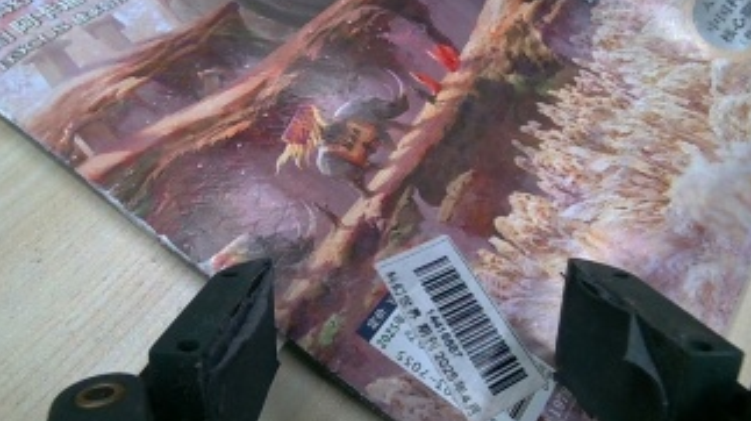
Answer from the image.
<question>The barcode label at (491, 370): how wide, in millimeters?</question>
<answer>18</answer>
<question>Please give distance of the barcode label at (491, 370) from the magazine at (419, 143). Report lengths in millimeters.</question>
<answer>61</answer>
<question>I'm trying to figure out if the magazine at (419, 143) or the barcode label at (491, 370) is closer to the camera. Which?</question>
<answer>barcode label</answer>
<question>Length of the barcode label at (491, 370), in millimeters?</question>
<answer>41</answer>
